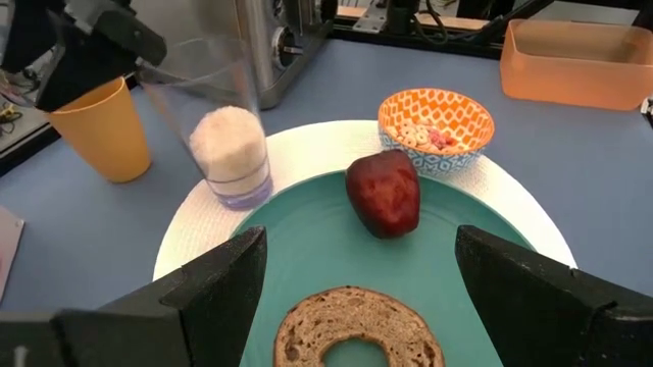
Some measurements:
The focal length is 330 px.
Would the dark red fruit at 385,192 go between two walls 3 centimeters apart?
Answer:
No.
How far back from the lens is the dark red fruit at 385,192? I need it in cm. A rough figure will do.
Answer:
Roughly 27 centimeters.
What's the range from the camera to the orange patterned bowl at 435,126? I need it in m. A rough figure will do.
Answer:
Roughly 0.41 meters.
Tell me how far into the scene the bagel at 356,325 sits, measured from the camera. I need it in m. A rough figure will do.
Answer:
Roughly 0.23 meters.
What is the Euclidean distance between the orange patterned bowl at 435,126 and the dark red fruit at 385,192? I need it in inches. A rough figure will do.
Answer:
Roughly 7 inches.
